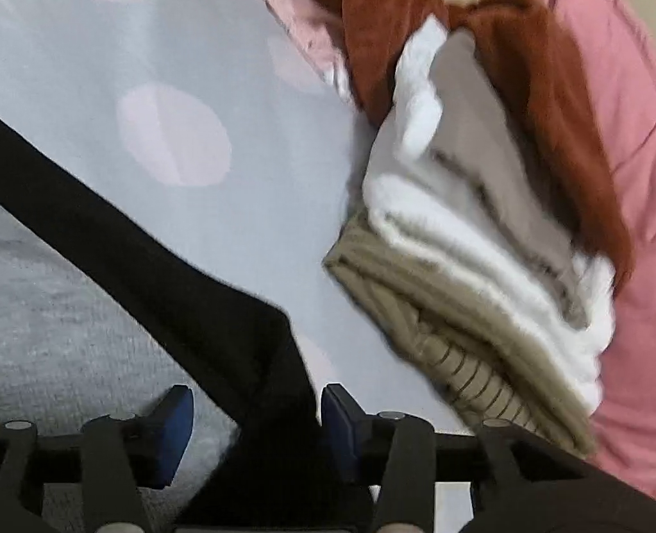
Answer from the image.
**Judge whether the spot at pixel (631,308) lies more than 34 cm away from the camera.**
Yes.

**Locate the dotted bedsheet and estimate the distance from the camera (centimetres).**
(66,15), 20.8 cm

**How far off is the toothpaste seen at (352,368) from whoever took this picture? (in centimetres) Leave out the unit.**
Toothpaste not visible.

